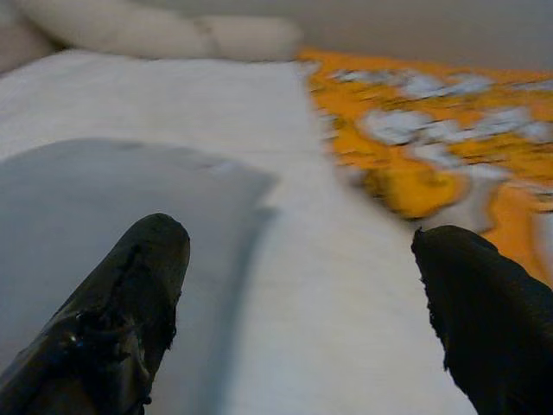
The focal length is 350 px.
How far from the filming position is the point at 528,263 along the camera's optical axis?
337 mm

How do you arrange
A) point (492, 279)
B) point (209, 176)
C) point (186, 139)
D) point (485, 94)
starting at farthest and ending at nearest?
point (485, 94), point (186, 139), point (209, 176), point (492, 279)

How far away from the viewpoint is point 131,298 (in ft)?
0.22

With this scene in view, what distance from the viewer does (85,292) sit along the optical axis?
6.4cm

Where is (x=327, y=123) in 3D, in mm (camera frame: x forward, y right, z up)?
(667, 94, 157)

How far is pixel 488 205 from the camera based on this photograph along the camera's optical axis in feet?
1.27

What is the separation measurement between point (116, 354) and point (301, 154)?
53.0 centimetres

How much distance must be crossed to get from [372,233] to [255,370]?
221 mm

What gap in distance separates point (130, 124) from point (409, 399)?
22.89 inches

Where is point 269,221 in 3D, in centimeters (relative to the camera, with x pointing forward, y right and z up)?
(43.2, -1.1, -2.0)

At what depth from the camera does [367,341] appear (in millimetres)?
311

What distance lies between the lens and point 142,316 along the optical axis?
68 mm

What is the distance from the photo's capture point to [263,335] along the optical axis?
0.31m

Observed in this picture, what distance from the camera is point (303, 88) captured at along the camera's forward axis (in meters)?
0.82

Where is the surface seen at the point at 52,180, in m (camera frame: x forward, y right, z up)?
(0.227, -0.147, 0.017)

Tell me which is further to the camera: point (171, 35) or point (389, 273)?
point (171, 35)

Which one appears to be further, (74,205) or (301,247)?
(301,247)

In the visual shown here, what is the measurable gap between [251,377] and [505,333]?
0.810 ft

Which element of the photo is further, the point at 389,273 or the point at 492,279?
the point at 389,273

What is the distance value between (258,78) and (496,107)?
1.826ft

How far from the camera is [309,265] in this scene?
37.9cm

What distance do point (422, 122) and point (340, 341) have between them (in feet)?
1.76

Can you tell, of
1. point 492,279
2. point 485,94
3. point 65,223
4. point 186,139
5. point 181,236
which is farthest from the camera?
point 485,94
